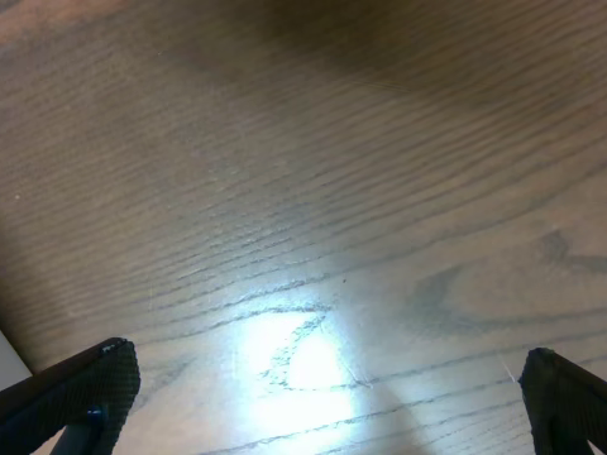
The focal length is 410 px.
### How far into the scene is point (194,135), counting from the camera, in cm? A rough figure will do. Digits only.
21

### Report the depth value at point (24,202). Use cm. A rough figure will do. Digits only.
22

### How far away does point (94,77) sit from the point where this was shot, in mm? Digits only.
208

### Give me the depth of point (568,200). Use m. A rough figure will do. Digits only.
0.21

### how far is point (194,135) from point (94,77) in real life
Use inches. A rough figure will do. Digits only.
2

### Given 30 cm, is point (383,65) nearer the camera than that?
Yes.

